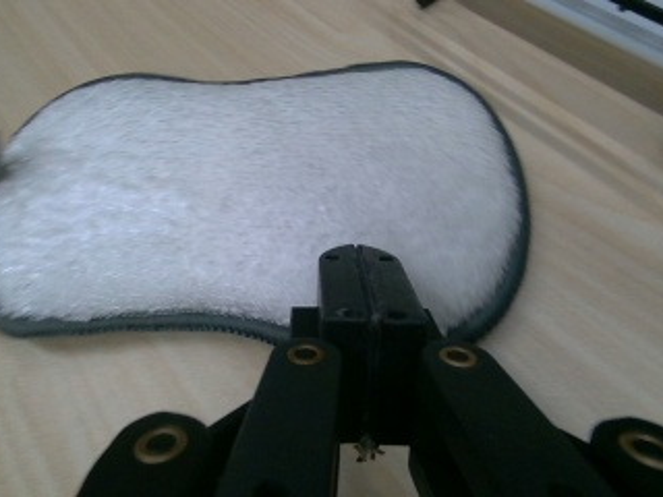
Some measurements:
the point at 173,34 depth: 18.7 cm
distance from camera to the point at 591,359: 11.7 cm
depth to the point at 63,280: 13.4 cm
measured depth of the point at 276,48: 17.7 cm
